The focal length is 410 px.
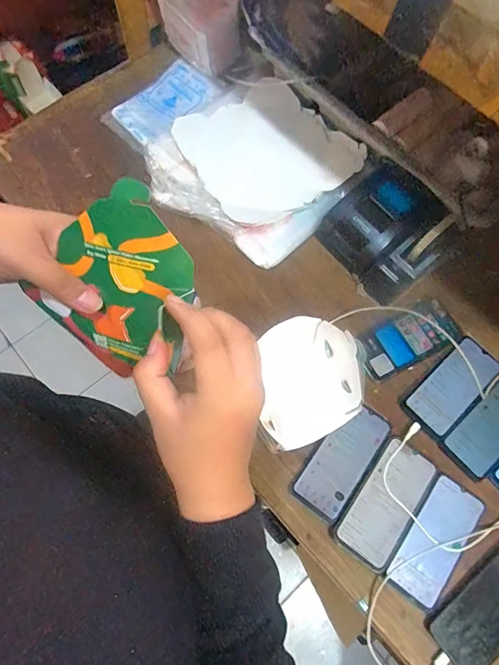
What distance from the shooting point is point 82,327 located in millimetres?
308

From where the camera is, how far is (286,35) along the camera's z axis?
0.657 metres

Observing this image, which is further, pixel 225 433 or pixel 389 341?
pixel 389 341

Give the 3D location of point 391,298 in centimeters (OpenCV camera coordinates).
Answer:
(22.5, -5.5, 65.5)

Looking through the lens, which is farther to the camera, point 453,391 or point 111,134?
point 111,134

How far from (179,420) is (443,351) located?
49.6cm

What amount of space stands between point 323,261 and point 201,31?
0.420m

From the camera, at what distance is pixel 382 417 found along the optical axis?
0.600 metres

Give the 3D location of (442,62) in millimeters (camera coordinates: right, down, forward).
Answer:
(164, -230, 352)

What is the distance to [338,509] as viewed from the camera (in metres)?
0.556

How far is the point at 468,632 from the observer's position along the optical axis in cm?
50.8

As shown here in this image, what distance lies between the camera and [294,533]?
557 mm

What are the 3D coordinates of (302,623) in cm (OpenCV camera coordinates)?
(14.8, 81.6, 115.9)

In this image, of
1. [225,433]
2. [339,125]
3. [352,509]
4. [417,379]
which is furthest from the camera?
[339,125]

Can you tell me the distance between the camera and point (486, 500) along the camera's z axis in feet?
1.842

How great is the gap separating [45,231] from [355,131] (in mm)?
580

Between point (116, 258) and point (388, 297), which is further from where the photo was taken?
point (388, 297)

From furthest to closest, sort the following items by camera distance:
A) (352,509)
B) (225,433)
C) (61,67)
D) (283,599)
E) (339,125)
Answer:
(61,67) > (283,599) > (339,125) > (352,509) > (225,433)

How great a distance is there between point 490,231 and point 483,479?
38.1cm

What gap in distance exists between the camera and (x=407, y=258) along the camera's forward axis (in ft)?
2.057

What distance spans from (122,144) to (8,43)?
0.779 m

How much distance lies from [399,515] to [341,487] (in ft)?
0.270

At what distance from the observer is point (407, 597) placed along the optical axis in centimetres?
52.6
